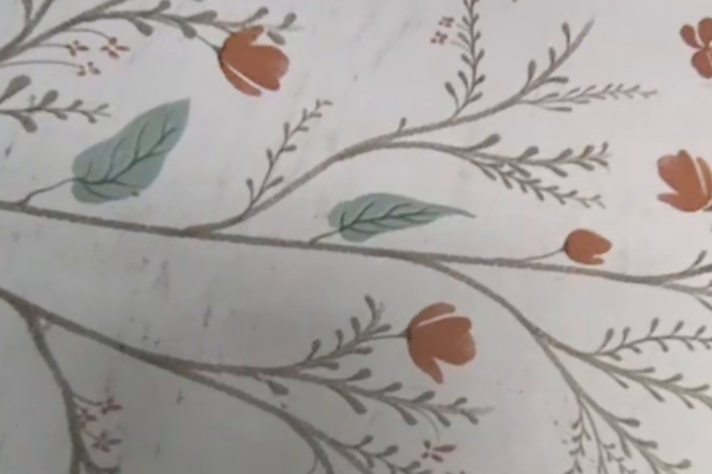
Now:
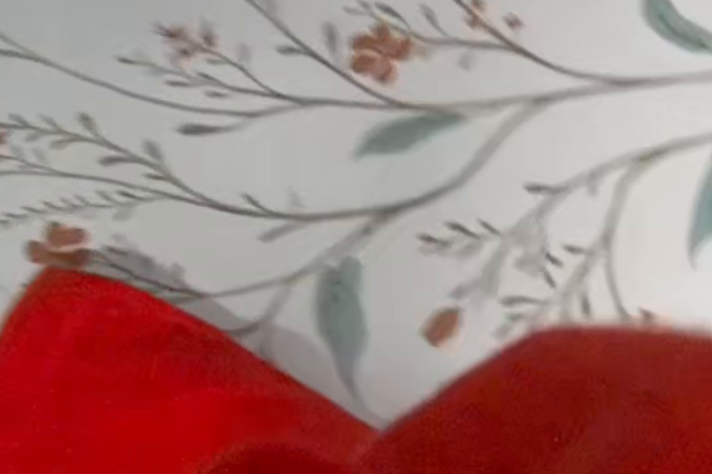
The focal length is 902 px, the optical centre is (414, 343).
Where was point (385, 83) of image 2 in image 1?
out of view
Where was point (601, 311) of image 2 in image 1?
out of view
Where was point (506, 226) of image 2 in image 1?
out of view
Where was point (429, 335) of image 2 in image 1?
out of view
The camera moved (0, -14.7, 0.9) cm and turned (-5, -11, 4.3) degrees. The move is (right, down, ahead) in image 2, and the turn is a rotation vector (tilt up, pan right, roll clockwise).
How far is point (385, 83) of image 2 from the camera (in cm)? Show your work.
Match in image 1: out of view, so can't triangulate
Estimated depth ≈ 23.0 cm
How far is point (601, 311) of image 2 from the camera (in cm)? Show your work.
Match in image 1: out of view, so can't triangulate
Estimated depth ≈ 21.5 cm
